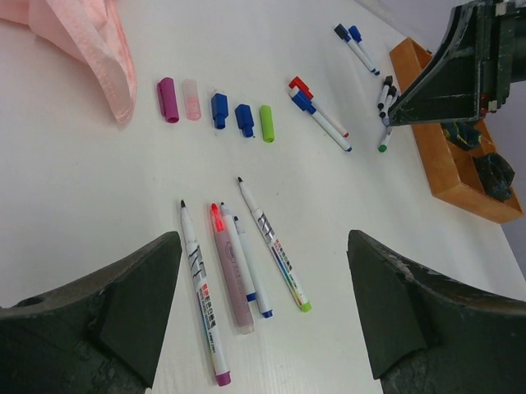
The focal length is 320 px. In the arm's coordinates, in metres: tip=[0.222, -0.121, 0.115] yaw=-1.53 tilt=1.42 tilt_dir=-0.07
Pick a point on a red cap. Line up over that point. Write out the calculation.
Red cap: pixel (297, 82)
Going straight down, the gripper lands at: (174, 285)
Offset right in the picture ≈ 0.117 m
Offset up in the picture ≈ 0.268 m
Picture right, in the arm's axes = (cos(yaw), sin(yaw)) = (cos(-1.53), sin(-1.53)) = (0.041, -0.999)
Picture up, in the arm's axes = (-sin(yaw), cos(yaw)) = (0.999, 0.041)
Move = offset right × picture right + offset up × picture up = 0.117 × (0.041, -0.999) + 0.268 × (0.999, 0.041) = (0.273, -0.106) m
Target = tip + move = (0.222, -0.121) + (0.273, -0.106) = (0.495, -0.227) m
Length of the move = √(0.273² + (-0.106)²) = 0.293 m
Already lined up (within 0.02 m)? 0.293 ≥ 0.02, so no
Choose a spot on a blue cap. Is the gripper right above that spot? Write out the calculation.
Blue cap: pixel (219, 103)
Going straight down, the gripper lands at: (174, 285)
Offset right in the picture ≈ 0.015 m
Offset up in the picture ≈ 0.174 m
Picture right, in the arm's axes = (cos(yaw), sin(yaw)) = (cos(-1.53), sin(-1.53)) = (0.041, -0.999)
Picture up, in the arm's axes = (-sin(yaw), cos(yaw)) = (0.999, 0.041)
Move = offset right × picture right + offset up × picture up = 0.015 × (0.041, -0.999) + 0.174 × (0.999, 0.041) = (0.174, -0.008) m
Target = tip + move = (0.222, -0.121) + (0.174, -0.008) = (0.396, -0.129) m
Length of the move = √(0.174² + (-0.008)²) = 0.174 m
Lined up (within 0.02 m)? 0.174 ≥ 0.02, so no
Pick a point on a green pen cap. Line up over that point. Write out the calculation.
Green pen cap: pixel (265, 112)
Going straight down, the gripper lands at: (174, 285)
Offset right in the picture ≈ 0.071 m
Offset up in the picture ≈ 0.193 m
Picture right, in the arm's axes = (cos(yaw), sin(yaw)) = (cos(-1.53), sin(-1.53)) = (0.041, -0.999)
Picture up, in the arm's axes = (-sin(yaw), cos(yaw)) = (0.999, 0.041)
Move = offset right × picture right + offset up × picture up = 0.071 × (0.041, -0.999) + 0.193 × (0.999, 0.041) = (0.196, -0.063) m
Target = tip + move = (0.222, -0.121) + (0.196, -0.063) = (0.418, -0.184) m
Length of the move = √(0.196² + (-0.063)²) = 0.206 m
Already lined up (within 0.02 m)? 0.206 ≥ 0.02, so no
